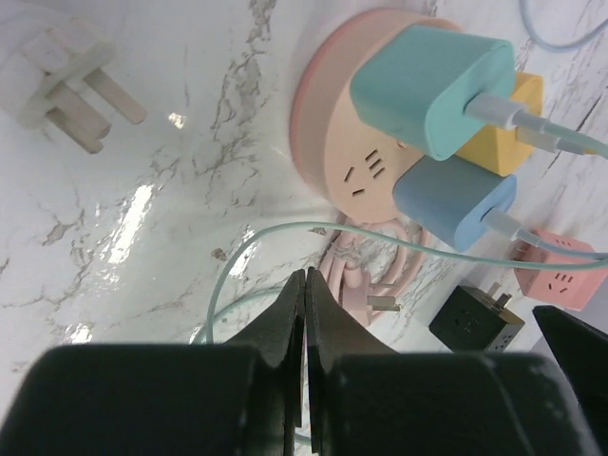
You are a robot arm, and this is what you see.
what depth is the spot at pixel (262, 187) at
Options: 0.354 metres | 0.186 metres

0.186 metres

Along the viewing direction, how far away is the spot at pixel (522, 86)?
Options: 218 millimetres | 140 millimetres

140 millimetres

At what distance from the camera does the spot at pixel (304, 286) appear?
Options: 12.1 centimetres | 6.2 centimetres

12.1 centimetres

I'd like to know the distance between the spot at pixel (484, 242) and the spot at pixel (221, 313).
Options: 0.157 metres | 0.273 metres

0.273 metres

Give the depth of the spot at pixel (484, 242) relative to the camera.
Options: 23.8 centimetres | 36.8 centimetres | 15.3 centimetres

36.8 centimetres

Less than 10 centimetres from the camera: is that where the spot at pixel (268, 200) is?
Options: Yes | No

No

